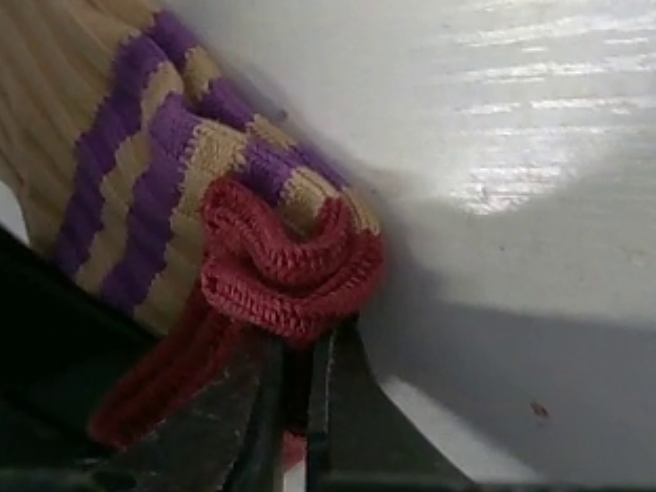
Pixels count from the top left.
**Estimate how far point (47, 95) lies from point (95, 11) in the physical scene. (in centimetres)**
2.3 centimetres

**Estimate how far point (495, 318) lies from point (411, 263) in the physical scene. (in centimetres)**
1.7 centimetres

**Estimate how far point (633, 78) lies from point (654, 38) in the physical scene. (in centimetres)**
0.6 centimetres

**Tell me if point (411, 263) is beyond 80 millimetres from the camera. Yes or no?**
Yes

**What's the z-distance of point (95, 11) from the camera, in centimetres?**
16.5 centimetres

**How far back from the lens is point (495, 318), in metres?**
0.130 metres

